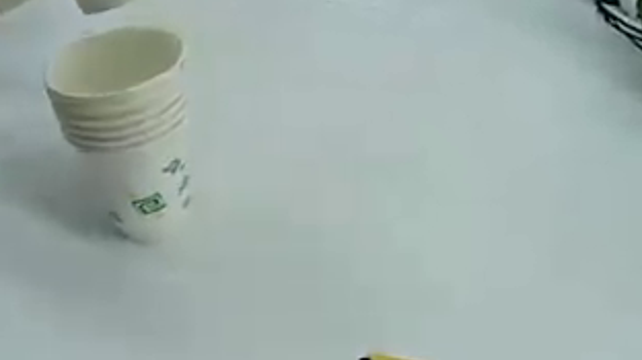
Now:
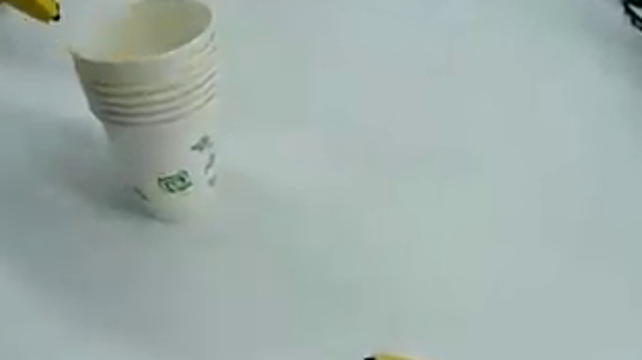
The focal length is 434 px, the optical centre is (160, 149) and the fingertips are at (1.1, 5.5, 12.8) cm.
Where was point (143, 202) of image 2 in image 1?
[117, 225]
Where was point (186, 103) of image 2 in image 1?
[156, 127]
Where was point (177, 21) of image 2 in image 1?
[146, 52]
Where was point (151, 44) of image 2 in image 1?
[119, 75]
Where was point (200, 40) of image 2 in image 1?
[169, 71]
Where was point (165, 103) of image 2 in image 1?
[135, 128]
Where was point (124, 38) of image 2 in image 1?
[94, 65]
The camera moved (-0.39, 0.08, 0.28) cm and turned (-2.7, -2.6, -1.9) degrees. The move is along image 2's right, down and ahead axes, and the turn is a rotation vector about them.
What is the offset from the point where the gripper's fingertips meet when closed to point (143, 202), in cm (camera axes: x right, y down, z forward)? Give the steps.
Same point in image 1: (117, 225)
Lens distortion: small
With the camera's turn undone = (117, 225) rotated by (2.7, 2.6, 1.9) degrees = (135, 203)
Disparity in x = 135 - 143 = -8 px, too small to triangulate
Estimated depth ≈ 26.8 cm
Right of the camera = (x - centre x) · depth / focal length = (143 - 160) · 26.8 / 434 = -1.0 cm
Down from the camera = (y - centre y) · depth / focal length = (202 - 149) · 26.8 / 434 = 3.3 cm
From the fingertips = (right, down, depth) - fingertips = (-1.0, 3.3, 26.8) - (1.1, 5.5, 12.8) = (-2.1, -2.2, 14.0) cm
Between the fingers? no
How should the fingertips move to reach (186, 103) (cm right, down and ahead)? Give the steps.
Same point in image 1: (156, 127)
Lens distortion: small
With the camera's turn undone = (156, 127) rotated by (2.7, 2.6, 1.9) degrees = (177, 107)
Disparity in x = 177 - 186 = -9 px, too small to triangulate
Estimated depth ≈ 20.5 cm
Right of the camera = (x - centre x) · depth / focal length = (186 - 160) · 20.5 / 434 = 1.2 cm
Down from the camera = (y - centre y) · depth / focal length = (103 - 149) · 20.5 / 434 = -2.2 cm
From the fingertips = (right, down, depth) - fingertips = (1.2, -2.2, 20.5) - (1.1, 5.5, 12.8) = (0.1, -7.7, 7.7) cm
Between the fingers? no
